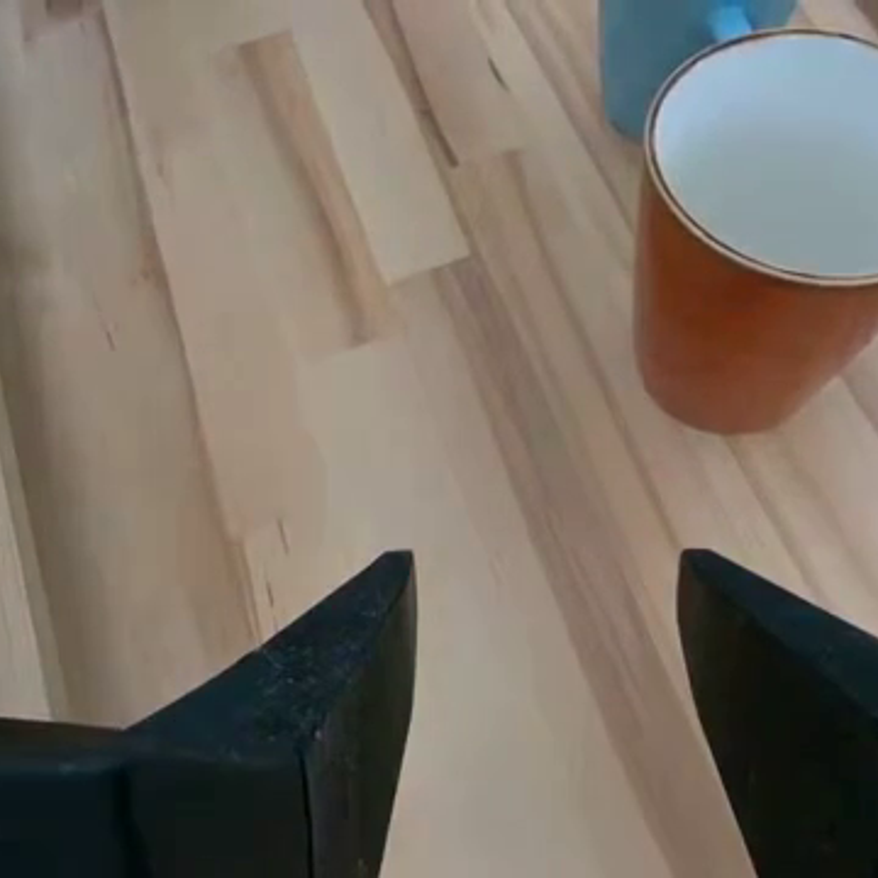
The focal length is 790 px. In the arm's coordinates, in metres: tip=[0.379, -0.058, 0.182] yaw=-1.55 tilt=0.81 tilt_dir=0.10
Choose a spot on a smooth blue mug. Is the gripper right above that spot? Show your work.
Smooth blue mug: at (637, 69)
Going straight down, the gripper lands at: (562, 724)
Error right in the picture ≈ 0.041 m
Error up in the picture ≈ 0.264 m
Picture right, in the arm's axes = (cos(yaw), sin(yaw)) = (cos(-1.55), sin(-1.55)) = (0.021, -1.000)
Picture up, in the arm's axes = (-sin(yaw), cos(yaw)) = (1.000, 0.021)
Move = error right × picture right + error up × picture up = 0.041 × (0.021, -1.000) + 0.264 × (1.000, 0.021) = (0.265, -0.035) m
Goal = tip + move = (0.379, -0.058) + (0.265, -0.035) = (0.644, -0.093) m
Distance to move = √(0.265² + (-0.035)²) = 0.267 m
Lined up (within 0.02 m)? 0.267 ≥ 0.02, so no
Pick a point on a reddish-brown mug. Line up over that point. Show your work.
Reddish-brown mug: at (832, 198)
Going straight down, the gripper lands at: (562, 724)
Error right in the picture ≈ 0.079 m
Error up in the picture ≈ 0.125 m
Picture right, in the arm's axes = (cos(yaw), sin(yaw)) = (cos(-1.55), sin(-1.55)) = (0.021, -1.000)
Picture up, in the arm's axes = (-sin(yaw), cos(yaw)) = (1.000, 0.021)
Move = error right × picture right + error up × picture up = 0.079 × (0.021, -1.000) + 0.125 × (1.000, 0.021) = (0.127, -0.076) m
Goal = tip + move = (0.379, -0.058) + (0.127, -0.076) = (0.506, -0.134) m
Distance to move = √(0.127² + (-0.076)²) = 0.148 m
Lined up before moving (within 0.02 m)? 0.148 ≥ 0.02, so no
